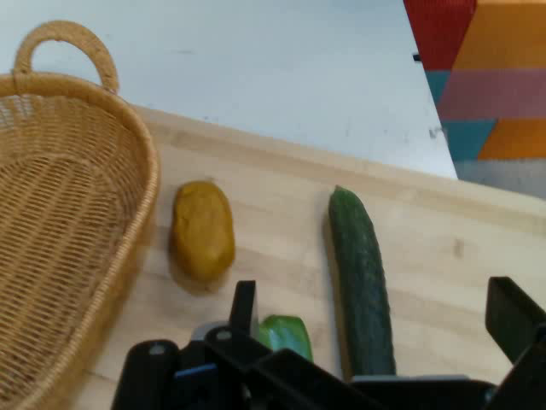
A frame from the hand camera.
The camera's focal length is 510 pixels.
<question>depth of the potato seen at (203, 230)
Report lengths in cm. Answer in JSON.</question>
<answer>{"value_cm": 43.0}</answer>
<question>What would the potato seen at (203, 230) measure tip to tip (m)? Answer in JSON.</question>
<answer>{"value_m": 0.088}</answer>
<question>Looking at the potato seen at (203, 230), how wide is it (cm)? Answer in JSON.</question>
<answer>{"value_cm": 5.1}</answer>
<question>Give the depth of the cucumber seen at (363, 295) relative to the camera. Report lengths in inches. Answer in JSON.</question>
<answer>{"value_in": 16.6}</answer>
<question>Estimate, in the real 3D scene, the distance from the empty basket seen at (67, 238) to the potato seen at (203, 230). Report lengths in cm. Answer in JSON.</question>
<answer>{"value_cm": 14.0}</answer>
